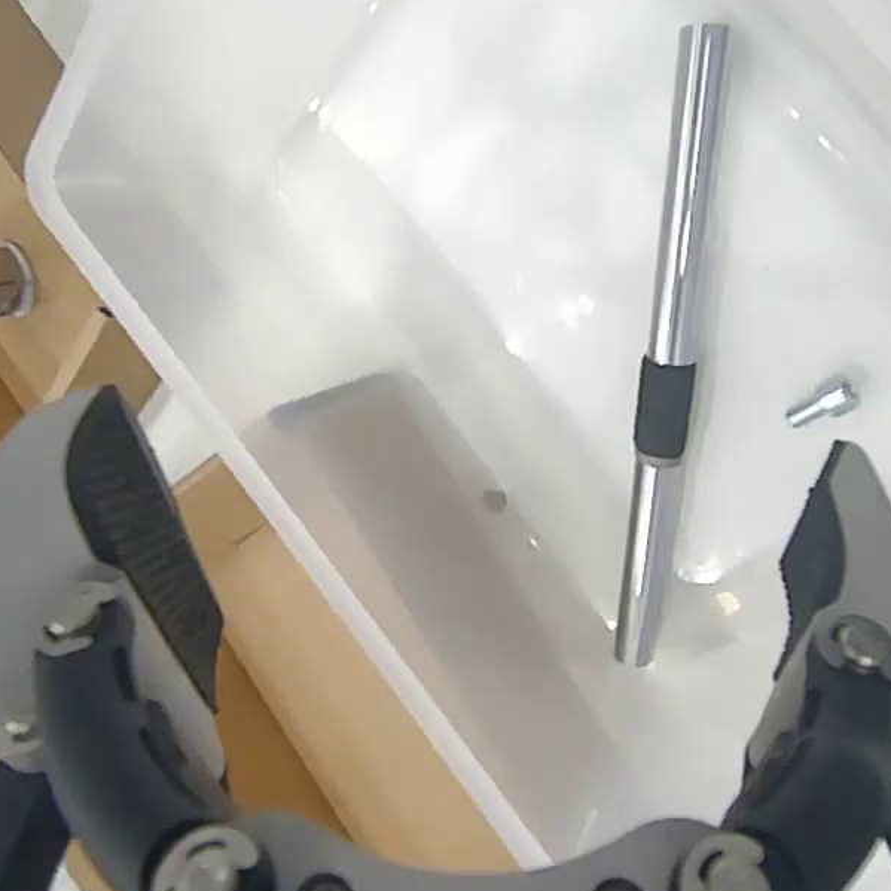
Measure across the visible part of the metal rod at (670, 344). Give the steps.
True size: about 22.5 cm
Opposite edges: (636, 665), (705, 22)
Size in the image = sqrt((705 - 636)^2 + (665 - 22)^2) = 647 px
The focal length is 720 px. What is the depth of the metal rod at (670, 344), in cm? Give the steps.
Distance from the camera = focal length * true size / size in the image = 720 * 22.5 / 647 = 25.0 cm
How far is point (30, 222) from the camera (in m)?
0.377
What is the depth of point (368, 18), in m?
0.257
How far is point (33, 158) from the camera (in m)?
0.234
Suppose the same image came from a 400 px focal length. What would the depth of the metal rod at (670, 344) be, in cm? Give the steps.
Distance from the camera = focal length * true size / size in the image = 400 * 22.5 / 647 = 13.9 cm
